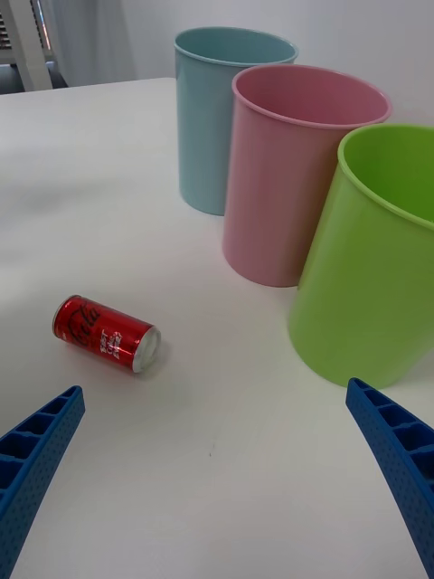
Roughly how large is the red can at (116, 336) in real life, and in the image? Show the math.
True size ~ 11.4 cm
Opposite edges: (57, 310), (156, 354)
Size in pixels = sqrt((156 - 57)**2 + (354 - 310)**2) = 108 px
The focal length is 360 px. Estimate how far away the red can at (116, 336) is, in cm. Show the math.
Depth = focal length * true size / size in pixels = 360 * 11.4 / 108 = 38.0 cm
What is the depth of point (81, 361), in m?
0.389
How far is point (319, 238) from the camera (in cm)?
32.6
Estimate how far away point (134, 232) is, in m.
0.534
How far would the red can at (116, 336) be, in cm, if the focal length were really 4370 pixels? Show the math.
Depth = focal length * true size / size in pixels = 4370 * 11.4 / 108 = 461.3 cm
